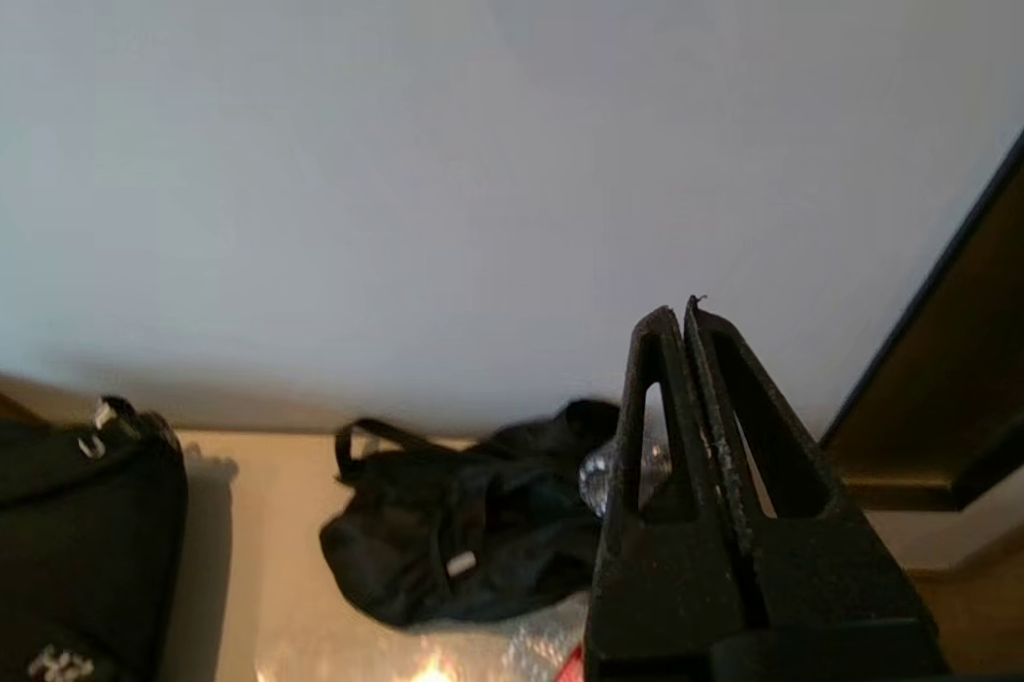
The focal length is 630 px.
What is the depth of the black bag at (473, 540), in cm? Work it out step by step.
Physical size ≈ 21.8 cm
Edges: (466, 450), (481, 621)
Apparent size = √((481 − 466)² + (621 − 450)²) = 172 px
Depth = focal length × physical size ÷ apparent size = 630 × 21.8 ÷ 172 = 79.8 cm
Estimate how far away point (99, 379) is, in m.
0.80
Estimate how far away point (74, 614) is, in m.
0.60
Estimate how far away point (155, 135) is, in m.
0.51
